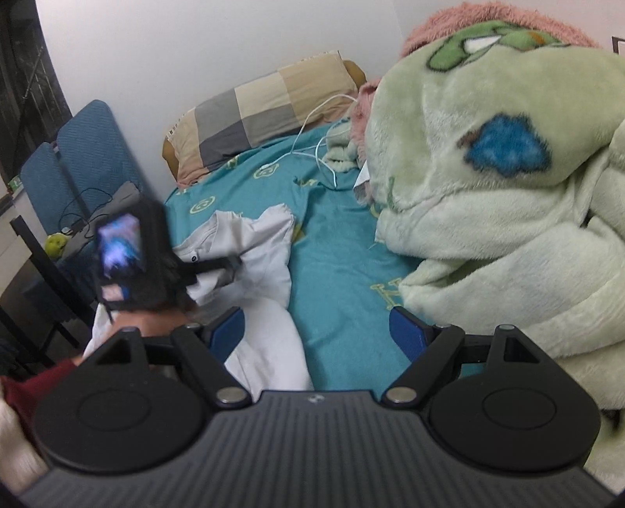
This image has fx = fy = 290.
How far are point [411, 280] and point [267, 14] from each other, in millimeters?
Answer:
1183 mm
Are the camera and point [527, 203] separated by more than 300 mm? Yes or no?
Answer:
no
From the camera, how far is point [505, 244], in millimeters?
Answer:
151 mm
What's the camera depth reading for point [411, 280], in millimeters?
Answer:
213 mm
